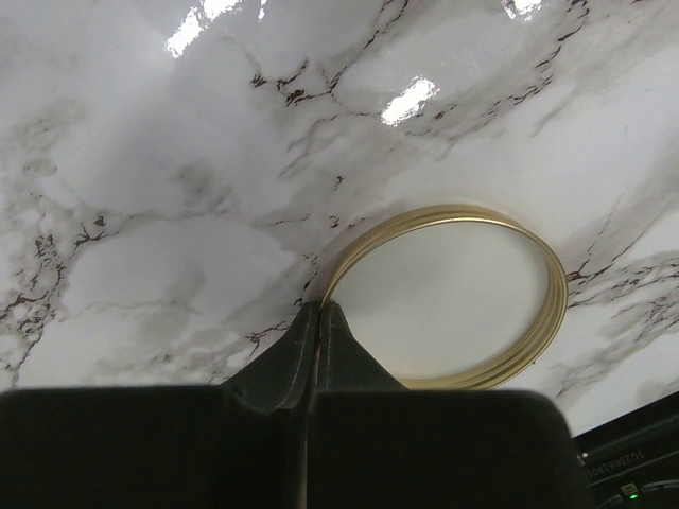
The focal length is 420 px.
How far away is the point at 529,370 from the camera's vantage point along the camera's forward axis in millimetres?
177

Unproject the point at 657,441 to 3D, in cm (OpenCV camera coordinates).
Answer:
(16.3, 9.4, 21.3)

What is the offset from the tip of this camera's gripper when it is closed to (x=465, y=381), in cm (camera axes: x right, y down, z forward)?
(5.8, 3.3, 2.6)

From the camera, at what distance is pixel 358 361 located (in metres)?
0.090

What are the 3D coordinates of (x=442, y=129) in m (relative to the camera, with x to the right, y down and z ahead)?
(0.028, -0.036, 0.117)

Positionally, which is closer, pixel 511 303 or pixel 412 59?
pixel 412 59

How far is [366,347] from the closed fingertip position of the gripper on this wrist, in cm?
2.6

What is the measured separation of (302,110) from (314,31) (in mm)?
19

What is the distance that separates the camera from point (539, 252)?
5.53 inches

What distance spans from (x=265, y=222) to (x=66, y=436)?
0.336 feet

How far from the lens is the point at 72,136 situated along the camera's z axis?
0.366 ft

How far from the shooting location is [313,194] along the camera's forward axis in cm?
12.6

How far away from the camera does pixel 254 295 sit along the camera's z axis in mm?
147

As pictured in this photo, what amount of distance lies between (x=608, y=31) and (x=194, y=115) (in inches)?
4.29

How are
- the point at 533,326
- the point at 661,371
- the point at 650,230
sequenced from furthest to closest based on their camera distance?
the point at 661,371 → the point at 533,326 → the point at 650,230

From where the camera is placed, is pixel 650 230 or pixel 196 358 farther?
pixel 196 358

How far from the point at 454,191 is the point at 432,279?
0.109 ft

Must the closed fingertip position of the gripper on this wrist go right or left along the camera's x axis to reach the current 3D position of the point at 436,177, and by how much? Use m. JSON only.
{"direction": "right", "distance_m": 0.035}

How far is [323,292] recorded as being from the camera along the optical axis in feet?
0.484

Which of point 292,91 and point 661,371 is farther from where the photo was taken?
point 661,371

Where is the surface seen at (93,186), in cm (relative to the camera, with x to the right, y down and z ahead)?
(-7.2, -2.1, 12.0)

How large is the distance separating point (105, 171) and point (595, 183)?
0.483ft

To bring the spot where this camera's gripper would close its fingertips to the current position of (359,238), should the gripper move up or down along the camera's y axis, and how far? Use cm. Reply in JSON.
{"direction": "up", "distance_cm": 2.6}

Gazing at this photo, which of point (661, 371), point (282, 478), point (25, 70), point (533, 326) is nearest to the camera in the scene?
point (282, 478)

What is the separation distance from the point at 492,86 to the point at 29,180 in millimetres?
133

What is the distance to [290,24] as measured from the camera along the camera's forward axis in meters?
0.100

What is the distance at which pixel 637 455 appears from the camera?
21.9cm
